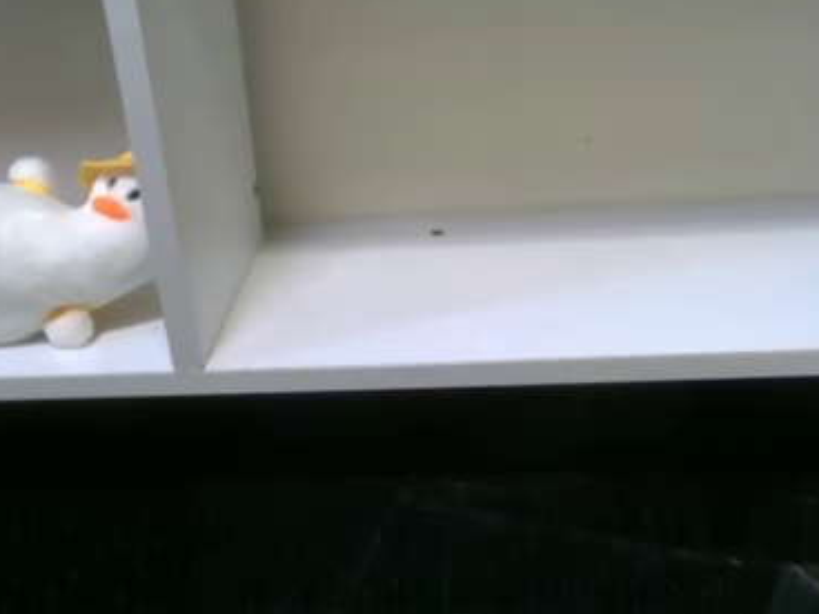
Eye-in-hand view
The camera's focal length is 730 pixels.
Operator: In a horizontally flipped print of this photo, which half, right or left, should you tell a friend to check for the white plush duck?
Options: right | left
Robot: right
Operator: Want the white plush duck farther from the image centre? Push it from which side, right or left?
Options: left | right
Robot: right
